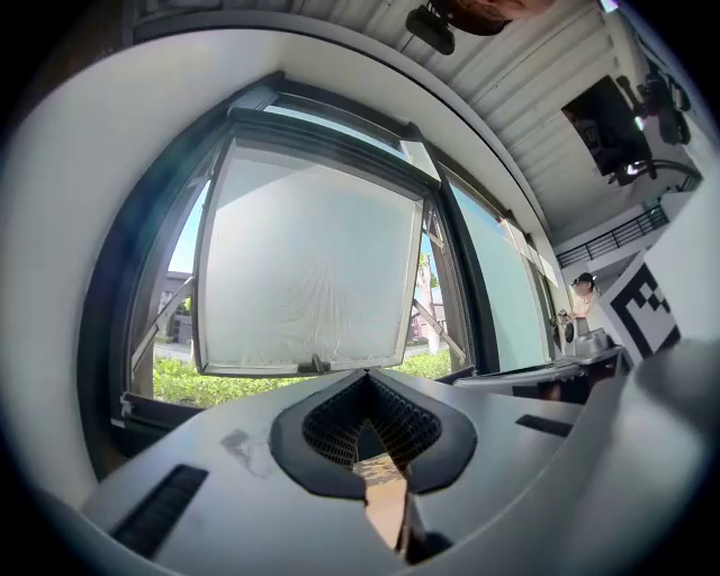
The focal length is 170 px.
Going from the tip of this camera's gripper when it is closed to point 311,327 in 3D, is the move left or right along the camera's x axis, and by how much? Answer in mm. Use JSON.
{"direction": "left", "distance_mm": 190}

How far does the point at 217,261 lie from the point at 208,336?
0.790 feet

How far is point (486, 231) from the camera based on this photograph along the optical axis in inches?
42.00

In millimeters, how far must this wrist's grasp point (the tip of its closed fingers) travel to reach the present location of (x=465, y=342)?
498

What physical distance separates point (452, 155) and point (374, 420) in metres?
1.73

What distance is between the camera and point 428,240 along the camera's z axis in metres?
0.70

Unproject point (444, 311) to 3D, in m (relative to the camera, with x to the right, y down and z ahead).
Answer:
(0.308, 0.092, 0.604)

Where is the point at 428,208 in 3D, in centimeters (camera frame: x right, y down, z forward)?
(28.2, -34.1, 67.7)

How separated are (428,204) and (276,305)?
0.72 meters

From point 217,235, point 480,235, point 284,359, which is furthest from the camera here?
point 480,235

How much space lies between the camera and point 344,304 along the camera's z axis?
62.3 cm

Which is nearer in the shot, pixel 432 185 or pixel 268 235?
pixel 268 235

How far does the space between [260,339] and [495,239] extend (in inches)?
63.93

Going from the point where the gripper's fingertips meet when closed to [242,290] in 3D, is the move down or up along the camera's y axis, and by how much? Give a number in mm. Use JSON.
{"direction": "up", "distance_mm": 41}

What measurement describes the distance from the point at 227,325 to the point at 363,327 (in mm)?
484

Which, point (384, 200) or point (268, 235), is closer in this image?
point (268, 235)

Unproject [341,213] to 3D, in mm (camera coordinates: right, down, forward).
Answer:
(-80, -269, 588)

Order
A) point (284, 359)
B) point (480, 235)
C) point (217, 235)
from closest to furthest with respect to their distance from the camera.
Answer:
point (217, 235) < point (284, 359) < point (480, 235)

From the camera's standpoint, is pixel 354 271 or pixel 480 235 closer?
pixel 354 271

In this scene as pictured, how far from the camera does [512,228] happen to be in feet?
5.29

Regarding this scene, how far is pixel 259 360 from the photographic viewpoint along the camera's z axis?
0.49 metres

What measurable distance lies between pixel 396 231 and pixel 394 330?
0.43 m

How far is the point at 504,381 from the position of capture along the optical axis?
0.288 ft

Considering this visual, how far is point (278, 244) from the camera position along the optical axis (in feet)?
1.65

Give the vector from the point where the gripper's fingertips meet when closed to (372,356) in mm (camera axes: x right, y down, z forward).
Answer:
(33, 242, 584)

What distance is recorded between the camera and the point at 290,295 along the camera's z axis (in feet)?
1.75

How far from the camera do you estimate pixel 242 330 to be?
468 millimetres
